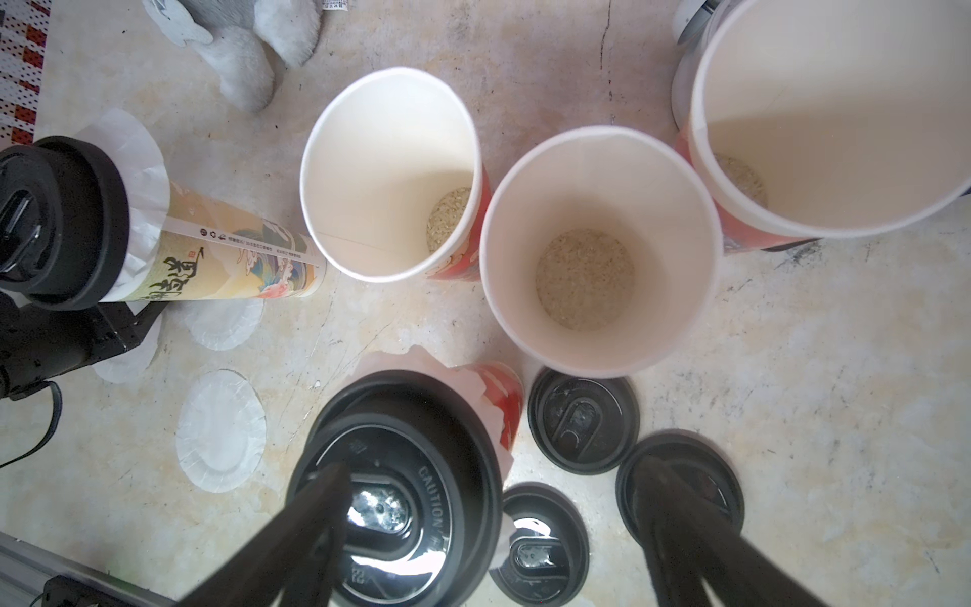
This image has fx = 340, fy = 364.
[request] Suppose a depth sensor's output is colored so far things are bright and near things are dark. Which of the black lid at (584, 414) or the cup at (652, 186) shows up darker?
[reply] the cup
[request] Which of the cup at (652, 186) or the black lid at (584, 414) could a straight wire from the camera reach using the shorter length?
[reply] the cup
